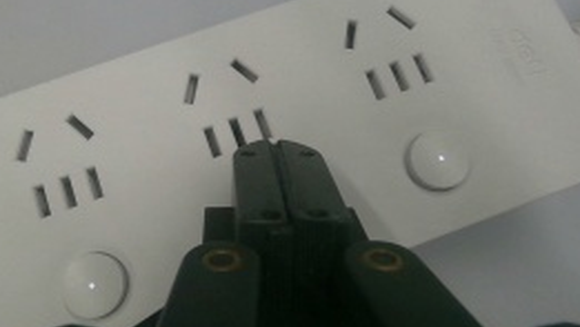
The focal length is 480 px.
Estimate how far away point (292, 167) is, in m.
0.086
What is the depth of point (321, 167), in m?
0.086
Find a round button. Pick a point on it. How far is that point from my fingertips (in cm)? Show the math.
Where the fingertips would meet: at (259, 179), depth ≈ 11.2 cm
Round button: at (96, 274), depth ≈ 10.8 cm
Ahead = object depth - fingertip depth = 10.8 - 11.2 = -0.4 cm
Right of the fingertips ≈ -3.7 cm
Down from the fingertips ≈ 2.1 cm
Straight-line distance = √(ahead² + right² + down²) = √((-0.4)² + (-3.7)² + 2.1²) = 4.3 cm
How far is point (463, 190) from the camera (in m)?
0.112
